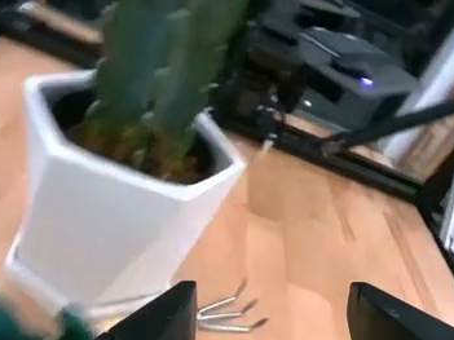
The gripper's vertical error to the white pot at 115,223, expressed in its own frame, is 2.6 centimetres down.
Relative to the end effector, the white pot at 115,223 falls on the left.
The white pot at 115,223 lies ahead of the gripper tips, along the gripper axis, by 13.2 centimetres.
